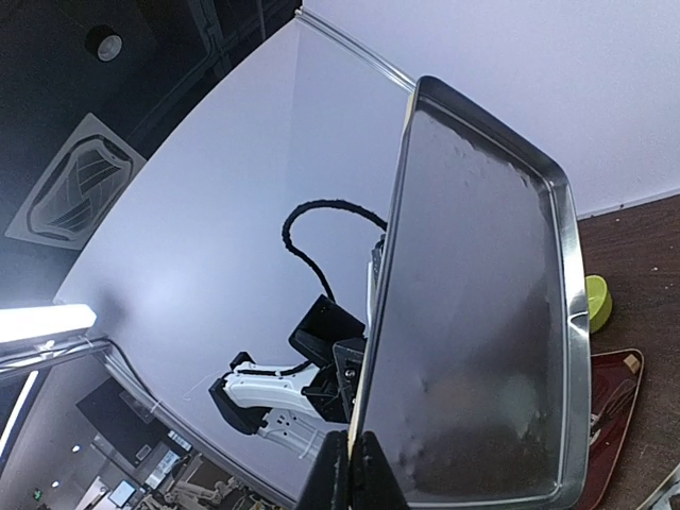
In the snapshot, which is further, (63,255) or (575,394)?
(63,255)

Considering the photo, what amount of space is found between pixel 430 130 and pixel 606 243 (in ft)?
2.28

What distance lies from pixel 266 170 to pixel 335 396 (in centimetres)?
58.5

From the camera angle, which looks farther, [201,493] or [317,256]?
[201,493]

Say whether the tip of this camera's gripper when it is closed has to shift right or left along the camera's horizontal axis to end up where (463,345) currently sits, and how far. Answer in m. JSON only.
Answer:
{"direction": "right", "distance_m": 0.040}

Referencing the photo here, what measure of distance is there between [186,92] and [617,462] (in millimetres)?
3274

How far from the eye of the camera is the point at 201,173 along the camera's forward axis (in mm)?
797

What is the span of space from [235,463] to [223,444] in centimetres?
5.6

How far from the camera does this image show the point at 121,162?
2.14m

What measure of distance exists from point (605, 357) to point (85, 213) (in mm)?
2727

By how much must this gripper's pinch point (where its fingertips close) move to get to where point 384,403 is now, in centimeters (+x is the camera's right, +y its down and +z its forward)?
(1.0, -1.1, 0.6)

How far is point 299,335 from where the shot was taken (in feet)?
1.17

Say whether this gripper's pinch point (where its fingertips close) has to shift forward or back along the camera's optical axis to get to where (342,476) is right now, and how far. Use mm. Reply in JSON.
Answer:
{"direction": "back", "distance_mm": 22}

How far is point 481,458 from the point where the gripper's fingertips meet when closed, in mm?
53

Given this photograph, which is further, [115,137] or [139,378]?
[115,137]

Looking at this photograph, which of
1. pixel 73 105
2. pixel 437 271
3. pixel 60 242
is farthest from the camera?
pixel 60 242

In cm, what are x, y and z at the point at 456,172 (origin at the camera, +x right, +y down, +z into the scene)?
(4.8, -3.4, 14.8)

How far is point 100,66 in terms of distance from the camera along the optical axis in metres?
1.75

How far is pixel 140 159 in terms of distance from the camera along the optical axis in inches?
90.72

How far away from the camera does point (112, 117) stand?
2106 mm

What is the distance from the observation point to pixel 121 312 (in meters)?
0.74

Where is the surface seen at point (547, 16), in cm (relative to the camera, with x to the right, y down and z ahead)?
(34.1, -39.7, 44.9)

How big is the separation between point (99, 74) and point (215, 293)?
2.10 meters

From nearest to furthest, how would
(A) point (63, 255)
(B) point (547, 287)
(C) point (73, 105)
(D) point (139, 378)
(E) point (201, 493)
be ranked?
1. (B) point (547, 287)
2. (D) point (139, 378)
3. (E) point (201, 493)
4. (C) point (73, 105)
5. (A) point (63, 255)

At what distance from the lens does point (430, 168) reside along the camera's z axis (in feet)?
0.46

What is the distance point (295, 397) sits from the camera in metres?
0.43

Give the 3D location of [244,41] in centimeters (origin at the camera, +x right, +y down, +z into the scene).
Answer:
(-89.8, -188.7, 276.6)
